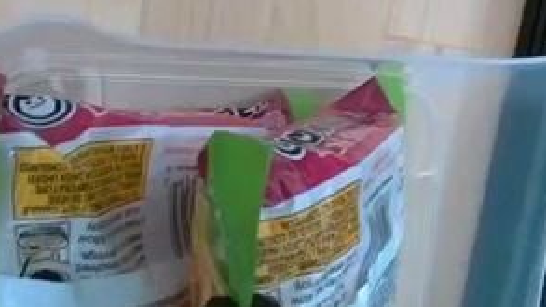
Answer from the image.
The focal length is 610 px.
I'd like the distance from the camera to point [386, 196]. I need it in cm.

14.6

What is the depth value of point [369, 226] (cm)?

13.7

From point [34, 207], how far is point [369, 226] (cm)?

7.2

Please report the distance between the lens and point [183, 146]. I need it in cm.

12.2

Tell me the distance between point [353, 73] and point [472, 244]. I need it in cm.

9.6

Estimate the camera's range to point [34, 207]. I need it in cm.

10.6

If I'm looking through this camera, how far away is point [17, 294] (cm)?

10.6

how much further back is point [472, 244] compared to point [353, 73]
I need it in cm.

3.8

